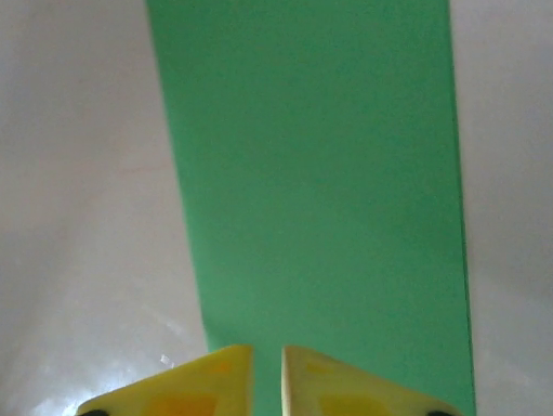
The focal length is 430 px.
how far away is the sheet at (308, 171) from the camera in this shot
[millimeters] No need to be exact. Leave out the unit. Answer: 132
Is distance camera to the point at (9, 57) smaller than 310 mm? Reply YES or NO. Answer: YES
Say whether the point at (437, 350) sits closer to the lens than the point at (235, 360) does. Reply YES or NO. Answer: NO
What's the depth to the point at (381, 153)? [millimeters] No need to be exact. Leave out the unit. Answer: 119
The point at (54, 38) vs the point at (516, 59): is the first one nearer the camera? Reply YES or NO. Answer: NO
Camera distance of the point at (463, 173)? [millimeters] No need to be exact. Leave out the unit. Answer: 109
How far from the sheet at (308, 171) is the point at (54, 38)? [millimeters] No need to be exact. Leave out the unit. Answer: 138
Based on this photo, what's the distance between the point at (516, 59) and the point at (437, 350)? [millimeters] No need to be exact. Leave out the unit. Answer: 79
